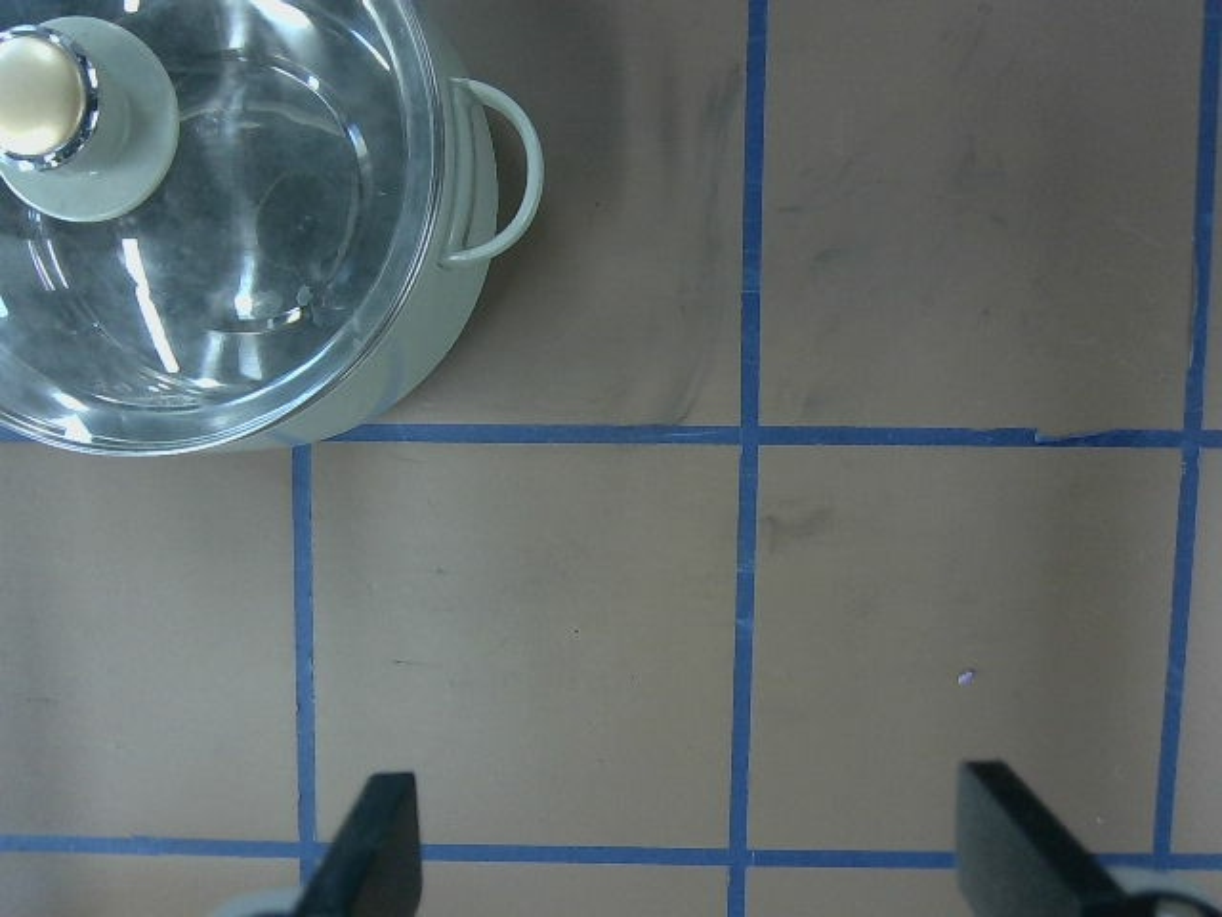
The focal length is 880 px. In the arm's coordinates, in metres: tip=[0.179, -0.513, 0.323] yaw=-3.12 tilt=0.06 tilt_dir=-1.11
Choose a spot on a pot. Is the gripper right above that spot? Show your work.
Pot: pixel (252, 239)
Where the gripper would land: (656, 544)
Error right in the image ≈ -0.160 m
Error up in the image ≈ 0.140 m
Image right, in the arm's axes = (cos(yaw), sin(yaw)) = (cos(-3.12), sin(-3.12)) = (-1.000, -0.022)
Image up, in the arm's axes = (-sin(yaw), cos(yaw)) = (0.022, -1.000)
Move = error right * image right + error up * image up = -0.160 * (-1.000, -0.022) + 0.140 * (0.022, -1.000) = (0.163, -0.136) m
Goal = tip + move = (0.179, -0.513) + (0.163, -0.136) = (0.342, -0.649) m
Length of the move = sqrt(0.163^2 + (-0.136)^2) = 0.212 m
Lined up (within 0.02 m)? 0.212 >= 0.02, so no
